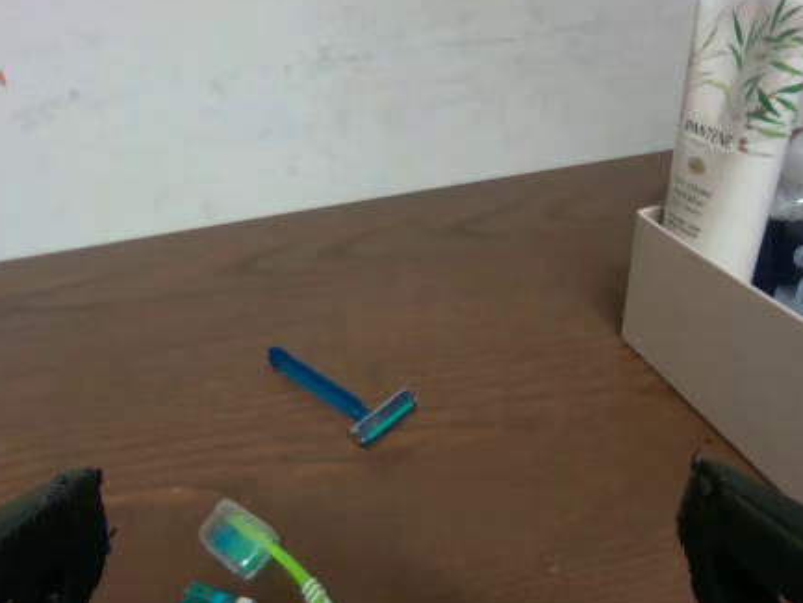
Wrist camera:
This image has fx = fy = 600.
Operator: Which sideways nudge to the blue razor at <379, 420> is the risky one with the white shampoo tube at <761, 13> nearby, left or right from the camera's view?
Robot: right
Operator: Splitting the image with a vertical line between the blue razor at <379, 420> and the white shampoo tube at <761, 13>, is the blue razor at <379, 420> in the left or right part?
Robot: left
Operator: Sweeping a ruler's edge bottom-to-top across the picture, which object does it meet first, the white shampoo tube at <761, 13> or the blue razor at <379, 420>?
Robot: the blue razor
